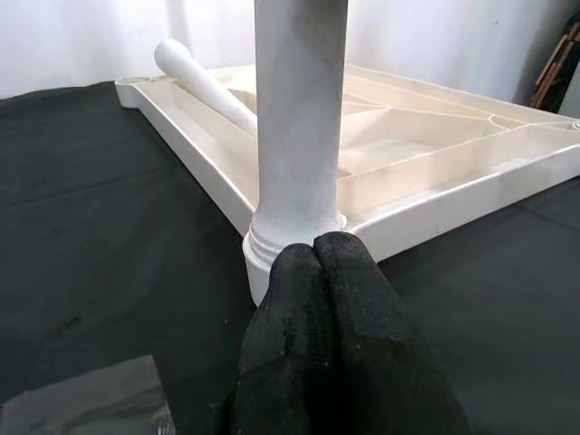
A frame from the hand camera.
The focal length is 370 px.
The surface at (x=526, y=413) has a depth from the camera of 14 centimeters.
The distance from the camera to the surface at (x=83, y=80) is 59 centimeters.
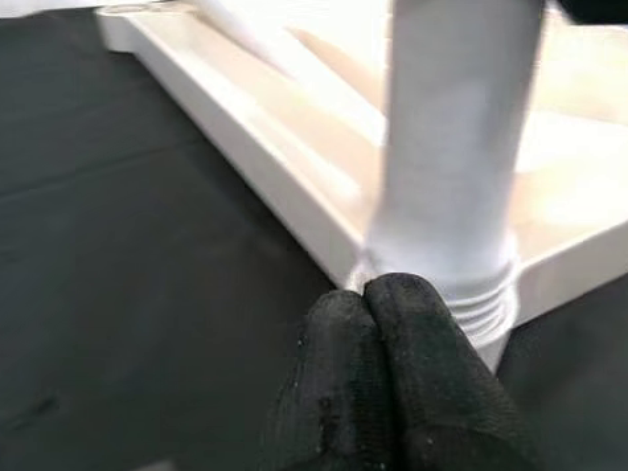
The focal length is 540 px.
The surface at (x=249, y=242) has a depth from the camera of 24 centimeters.
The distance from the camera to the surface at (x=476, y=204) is 14 centimeters.
